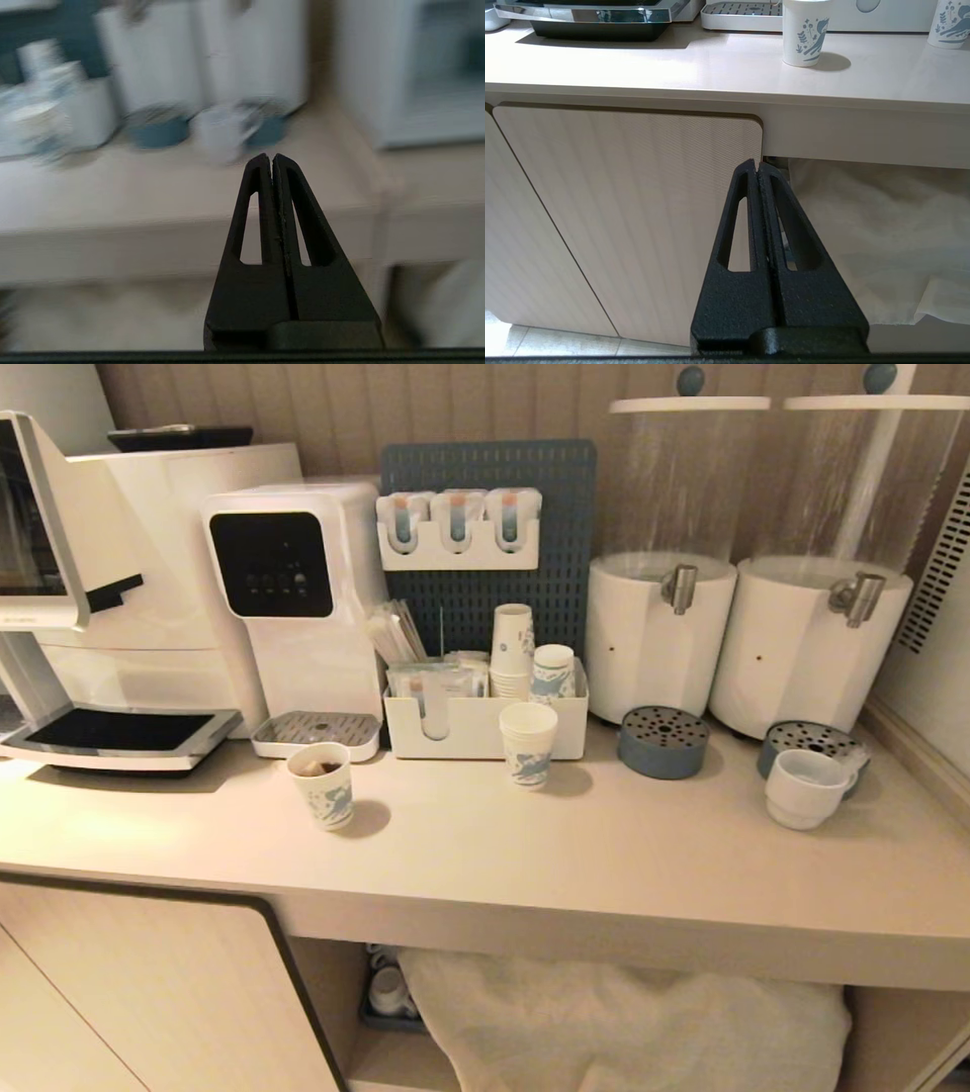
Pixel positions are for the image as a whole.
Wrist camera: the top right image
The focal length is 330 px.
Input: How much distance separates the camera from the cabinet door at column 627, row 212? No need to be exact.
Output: Roughly 24 in
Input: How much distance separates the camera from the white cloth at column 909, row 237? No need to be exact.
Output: Roughly 28 in
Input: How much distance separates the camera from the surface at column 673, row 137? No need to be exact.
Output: Roughly 19 in
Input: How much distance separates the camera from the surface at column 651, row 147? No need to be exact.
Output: Roughly 20 in
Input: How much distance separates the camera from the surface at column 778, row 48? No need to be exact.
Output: Roughly 21 in
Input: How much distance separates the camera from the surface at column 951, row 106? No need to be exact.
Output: Roughly 16 in
